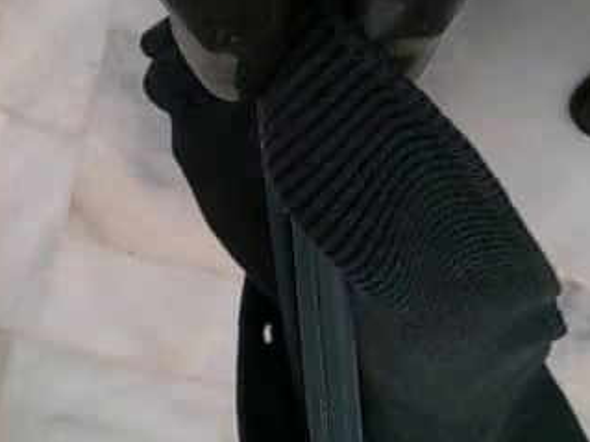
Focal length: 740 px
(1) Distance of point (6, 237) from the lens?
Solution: 87.3 cm
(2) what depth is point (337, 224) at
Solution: 7.9 cm
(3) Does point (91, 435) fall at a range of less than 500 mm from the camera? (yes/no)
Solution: no
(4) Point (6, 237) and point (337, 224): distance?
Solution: 86.9 cm
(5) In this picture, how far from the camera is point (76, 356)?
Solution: 92.1 cm
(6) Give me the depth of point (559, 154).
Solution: 75.5 cm
